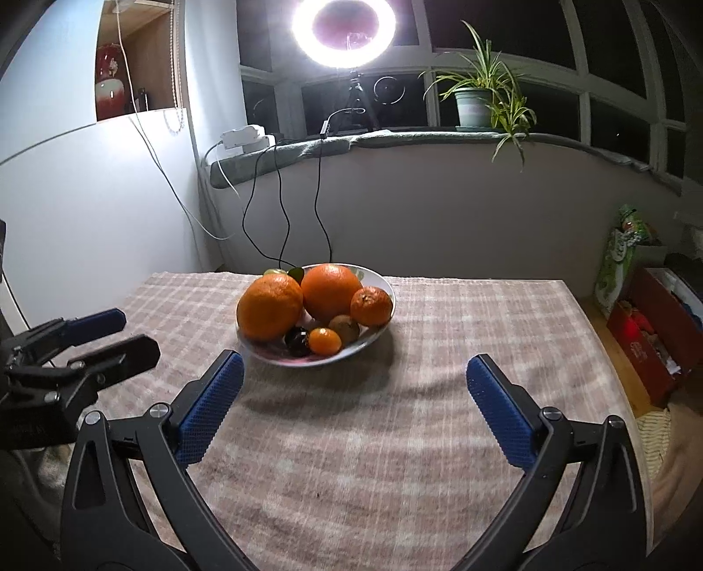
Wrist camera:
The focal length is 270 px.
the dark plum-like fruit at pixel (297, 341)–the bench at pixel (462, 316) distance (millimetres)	184
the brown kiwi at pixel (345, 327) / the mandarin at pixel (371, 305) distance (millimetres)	33
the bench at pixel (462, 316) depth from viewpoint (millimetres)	292
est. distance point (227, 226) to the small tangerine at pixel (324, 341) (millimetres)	638
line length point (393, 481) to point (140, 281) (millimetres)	645
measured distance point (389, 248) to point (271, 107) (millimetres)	1023
